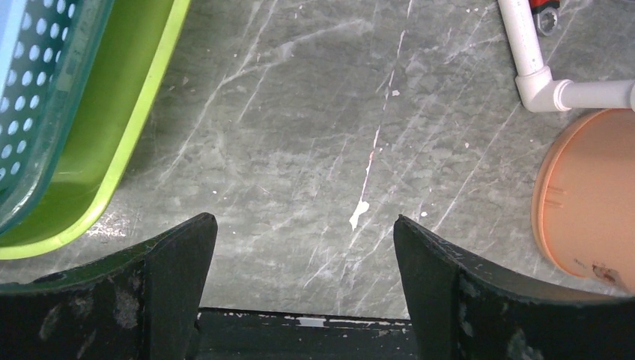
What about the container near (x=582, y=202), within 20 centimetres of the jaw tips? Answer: no
